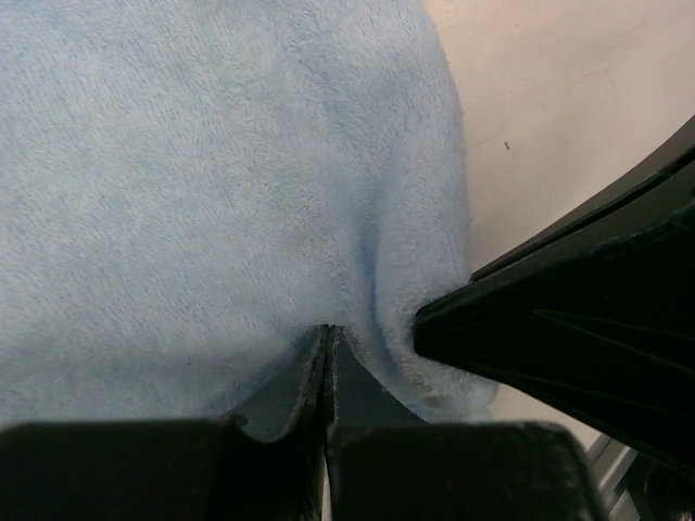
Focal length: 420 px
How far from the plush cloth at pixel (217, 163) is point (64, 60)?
1.9 inches.
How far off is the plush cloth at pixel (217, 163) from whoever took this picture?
5.4 inches.
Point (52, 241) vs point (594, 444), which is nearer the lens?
Point (52, 241).
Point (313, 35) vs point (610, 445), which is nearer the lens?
Point (313, 35).
